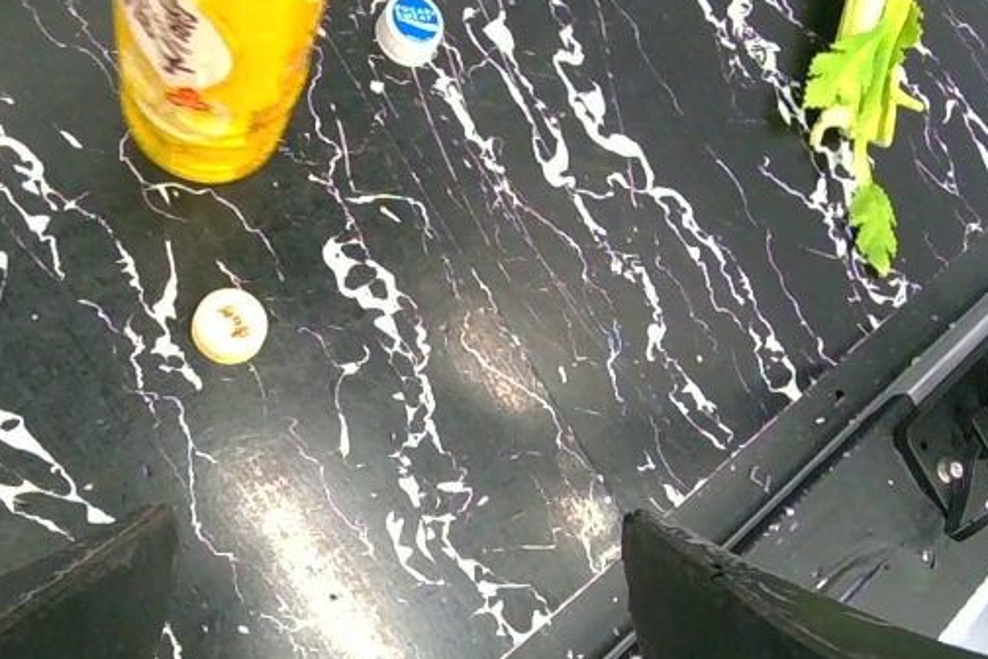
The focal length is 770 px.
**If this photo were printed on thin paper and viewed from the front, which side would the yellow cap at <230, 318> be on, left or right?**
Left

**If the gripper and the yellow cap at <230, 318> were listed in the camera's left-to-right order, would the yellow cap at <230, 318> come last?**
No

